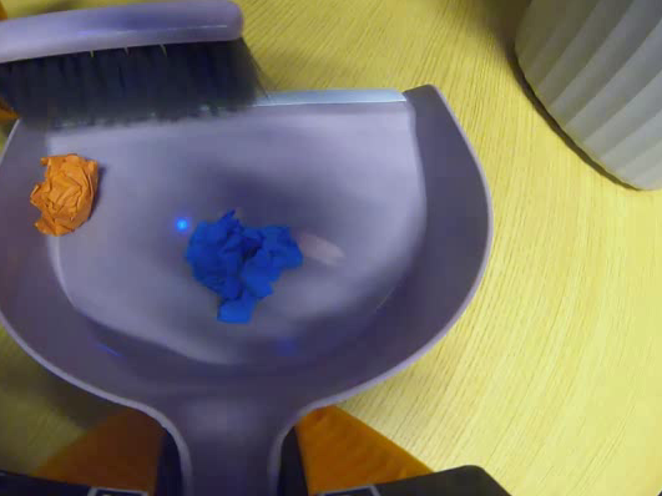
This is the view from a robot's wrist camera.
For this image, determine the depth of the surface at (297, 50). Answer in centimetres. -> Approximately 21.2 centimetres.
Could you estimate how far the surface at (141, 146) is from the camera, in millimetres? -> Approximately 163 millimetres.
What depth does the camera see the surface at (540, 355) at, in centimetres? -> Approximately 18.5 centimetres.
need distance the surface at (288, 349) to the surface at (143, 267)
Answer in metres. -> Approximately 0.072 metres.
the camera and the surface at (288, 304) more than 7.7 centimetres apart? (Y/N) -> Y.
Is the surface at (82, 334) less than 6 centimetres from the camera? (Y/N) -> N.
